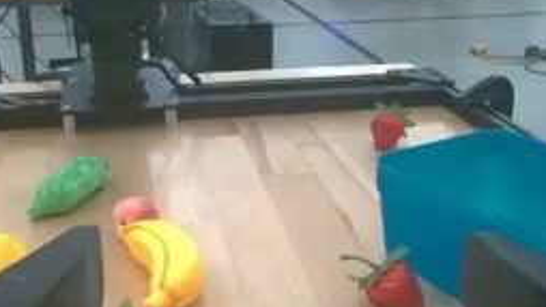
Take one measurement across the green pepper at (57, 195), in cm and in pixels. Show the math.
True size ~ 7.9 cm
Opposite edges: (28, 214), (106, 164)
Size in the image = sqrt((106 - 28)**2 + (214 - 164)**2) = 93 px
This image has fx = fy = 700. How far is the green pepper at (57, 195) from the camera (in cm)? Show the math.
Distance from the camera = focal length * true size / size in the image = 700 * 7.9 / 93 = 59.5 cm
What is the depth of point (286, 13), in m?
4.511
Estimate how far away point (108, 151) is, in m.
0.686
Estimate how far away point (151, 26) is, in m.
0.731
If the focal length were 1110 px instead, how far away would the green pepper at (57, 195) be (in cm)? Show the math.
Distance from the camera = focal length * true size / size in the image = 1110 * 7.9 / 93 = 94.3 cm
